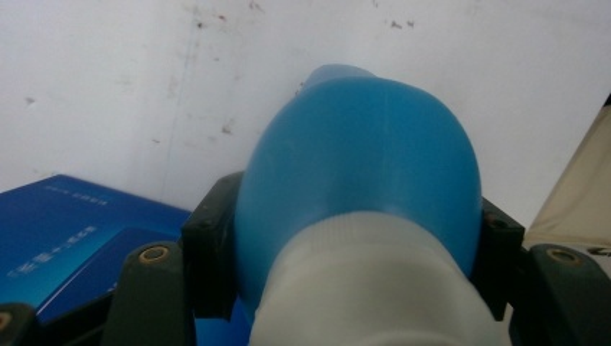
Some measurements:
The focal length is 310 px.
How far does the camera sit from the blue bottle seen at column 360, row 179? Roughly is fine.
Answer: 7 centimetres
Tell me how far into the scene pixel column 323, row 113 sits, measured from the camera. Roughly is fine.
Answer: 8 centimetres
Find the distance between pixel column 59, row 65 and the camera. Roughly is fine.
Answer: 23 centimetres
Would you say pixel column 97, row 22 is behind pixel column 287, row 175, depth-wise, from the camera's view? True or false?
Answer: true
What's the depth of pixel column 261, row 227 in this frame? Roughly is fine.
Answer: 8 centimetres
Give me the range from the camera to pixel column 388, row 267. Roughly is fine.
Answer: 5 centimetres
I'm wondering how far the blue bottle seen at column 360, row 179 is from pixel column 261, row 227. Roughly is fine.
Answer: 3 centimetres
